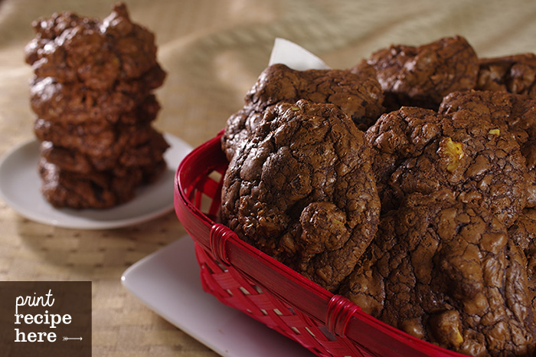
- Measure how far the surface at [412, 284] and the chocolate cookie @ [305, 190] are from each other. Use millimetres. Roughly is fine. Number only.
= 58
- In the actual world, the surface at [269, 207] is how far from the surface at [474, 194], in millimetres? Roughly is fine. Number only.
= 86
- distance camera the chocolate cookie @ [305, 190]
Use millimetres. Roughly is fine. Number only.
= 343
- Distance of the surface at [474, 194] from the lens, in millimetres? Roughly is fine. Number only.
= 345
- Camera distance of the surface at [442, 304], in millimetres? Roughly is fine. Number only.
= 325
